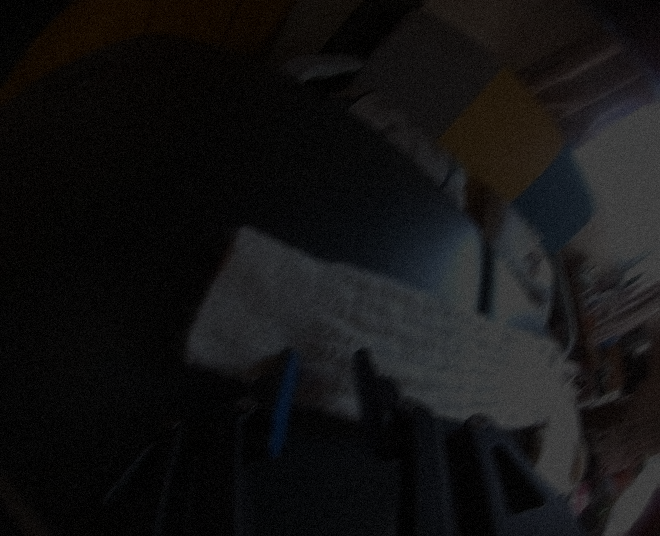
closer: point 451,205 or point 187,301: point 187,301
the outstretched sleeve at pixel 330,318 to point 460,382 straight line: 0.114 m
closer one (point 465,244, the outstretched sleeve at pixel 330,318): the outstretched sleeve at pixel 330,318
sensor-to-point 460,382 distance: 0.162 m
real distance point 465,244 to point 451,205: 0.067 m
